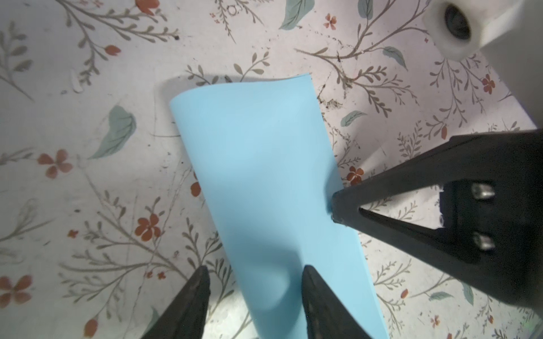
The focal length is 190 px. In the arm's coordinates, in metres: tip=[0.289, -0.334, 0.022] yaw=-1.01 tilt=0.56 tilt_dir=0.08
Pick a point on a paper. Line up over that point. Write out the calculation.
Paper: pixel (266, 172)
Spot straight below the gripper: (248, 267)
Offset right in the picture ≈ 0.011 m
Offset up in the picture ≈ 0.050 m
Picture right, in the arm's axes = (cos(yaw), sin(yaw)) = (cos(-1.01), sin(-1.01)) = (0.532, -0.847)
Picture up, in the arm's axes = (-sin(yaw), cos(yaw)) = (0.847, 0.532)
Move = offset right * picture right + offset up * picture up = 0.011 * (0.532, -0.847) + 0.050 * (0.847, 0.532) = (0.048, 0.017) m
New position = tip + move = (0.289, -0.334) + (0.048, 0.017) = (0.337, -0.317) m
Length of the move = sqrt(0.048^2 + 0.017^2) = 0.051 m
Lined up already (within 0.02 m)? 0.051 >= 0.02, so no
